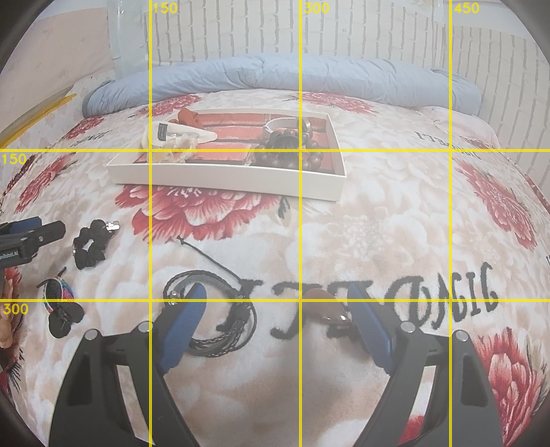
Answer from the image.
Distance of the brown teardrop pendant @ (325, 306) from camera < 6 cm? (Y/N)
N

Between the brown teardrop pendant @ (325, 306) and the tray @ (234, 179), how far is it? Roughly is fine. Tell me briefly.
About 16 cm apart.

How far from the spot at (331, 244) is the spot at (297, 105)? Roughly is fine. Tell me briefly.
It comes to 44 cm.

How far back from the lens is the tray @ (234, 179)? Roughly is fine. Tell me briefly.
23 cm.

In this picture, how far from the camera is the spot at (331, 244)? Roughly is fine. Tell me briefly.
About 19 cm.

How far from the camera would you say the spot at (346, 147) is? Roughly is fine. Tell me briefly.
The depth is 32 cm.

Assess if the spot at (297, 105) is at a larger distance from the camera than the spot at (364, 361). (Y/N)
Y

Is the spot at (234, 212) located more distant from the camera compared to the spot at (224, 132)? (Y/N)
N

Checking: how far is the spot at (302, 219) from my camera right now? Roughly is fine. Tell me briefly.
21 cm or so.

